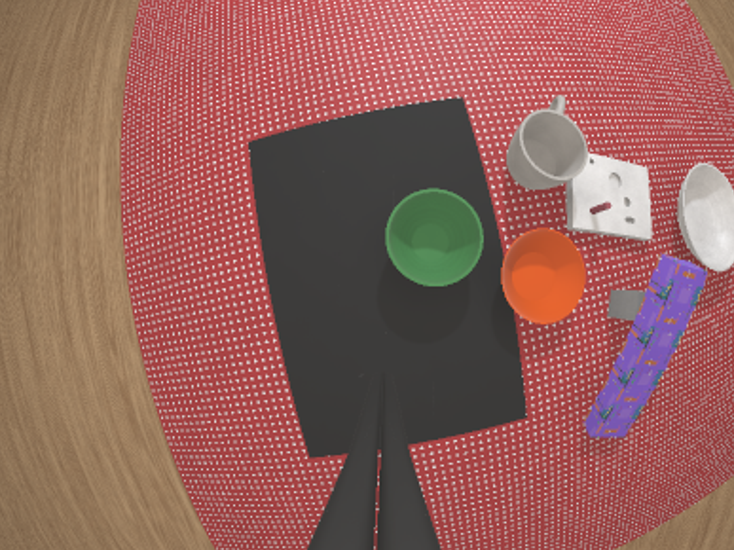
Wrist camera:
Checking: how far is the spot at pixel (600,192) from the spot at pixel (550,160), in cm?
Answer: 7.2
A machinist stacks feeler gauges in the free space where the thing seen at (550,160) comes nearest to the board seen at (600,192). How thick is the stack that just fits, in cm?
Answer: 0.9
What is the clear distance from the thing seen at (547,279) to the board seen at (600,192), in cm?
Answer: 2.8
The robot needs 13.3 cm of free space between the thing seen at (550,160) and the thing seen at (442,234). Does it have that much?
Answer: no
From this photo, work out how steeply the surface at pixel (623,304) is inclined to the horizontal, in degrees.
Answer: 90
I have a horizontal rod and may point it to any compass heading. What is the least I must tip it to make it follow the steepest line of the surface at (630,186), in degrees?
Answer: 1
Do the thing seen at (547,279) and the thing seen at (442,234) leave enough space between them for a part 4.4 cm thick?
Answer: no
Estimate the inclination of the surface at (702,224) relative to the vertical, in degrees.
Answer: 88
